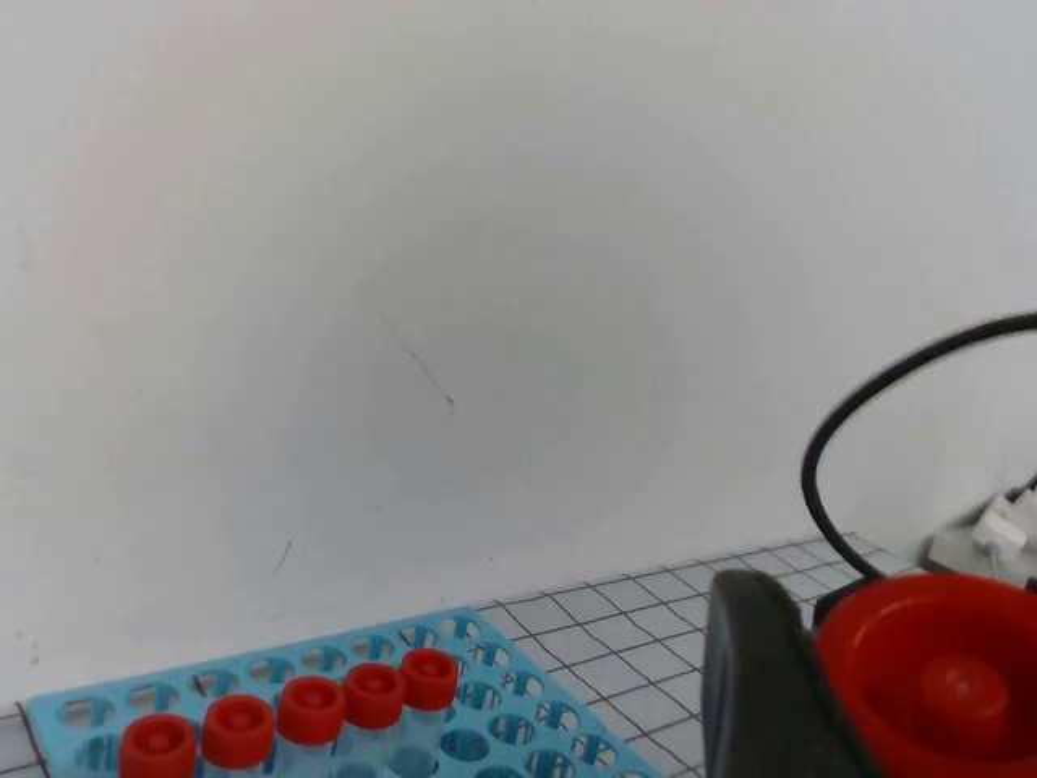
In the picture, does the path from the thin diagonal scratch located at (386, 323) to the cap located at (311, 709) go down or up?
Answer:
Down.
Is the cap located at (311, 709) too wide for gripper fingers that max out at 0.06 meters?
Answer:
Nope.
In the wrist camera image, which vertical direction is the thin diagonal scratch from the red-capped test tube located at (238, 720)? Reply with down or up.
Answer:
Up.
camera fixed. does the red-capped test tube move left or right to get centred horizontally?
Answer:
Right.
